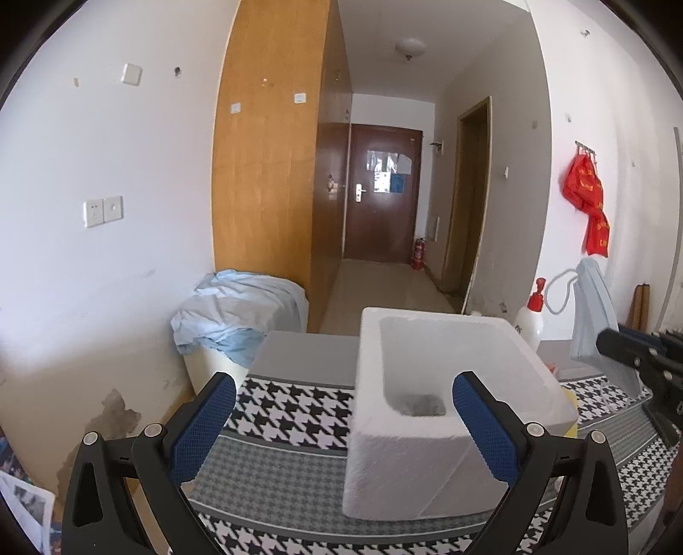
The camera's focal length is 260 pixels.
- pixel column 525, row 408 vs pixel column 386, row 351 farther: pixel column 386, row 351
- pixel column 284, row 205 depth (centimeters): 128
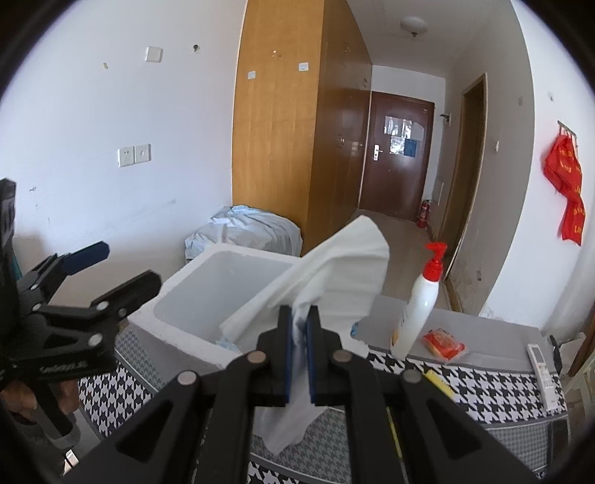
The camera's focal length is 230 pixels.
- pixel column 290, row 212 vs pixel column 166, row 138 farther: pixel column 290, row 212
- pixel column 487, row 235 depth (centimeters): 119
